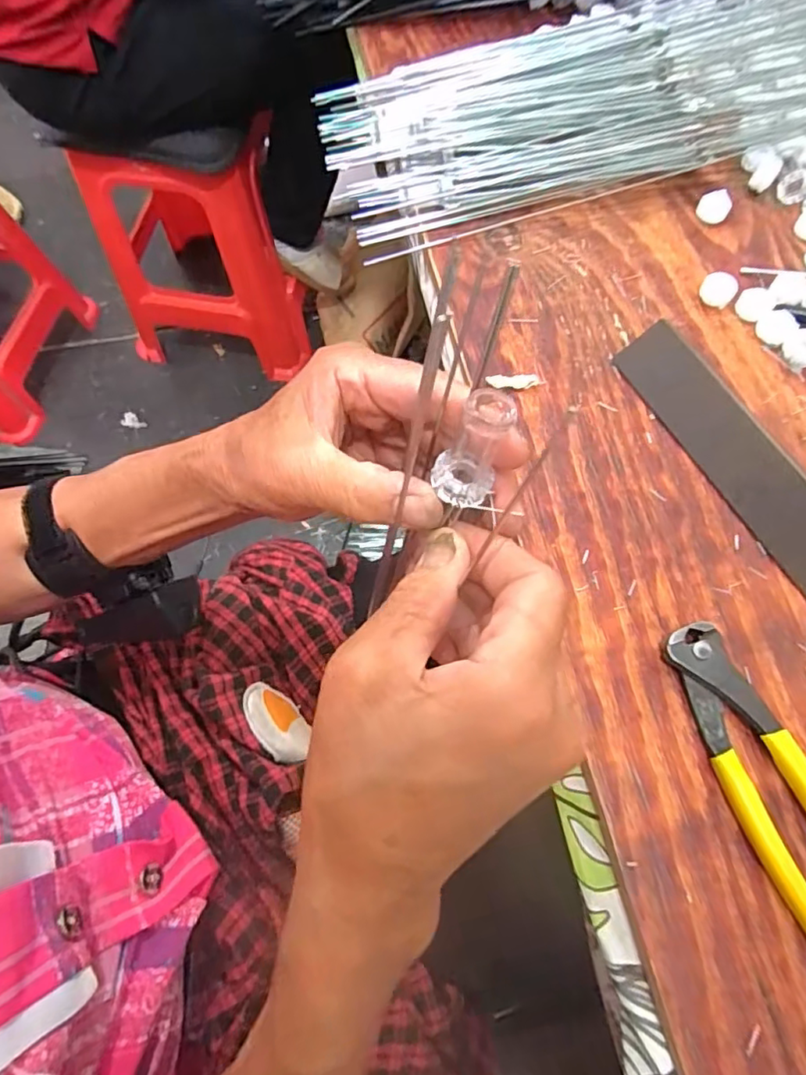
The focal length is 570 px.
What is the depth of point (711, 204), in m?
0.416
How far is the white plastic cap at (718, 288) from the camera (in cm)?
39.2
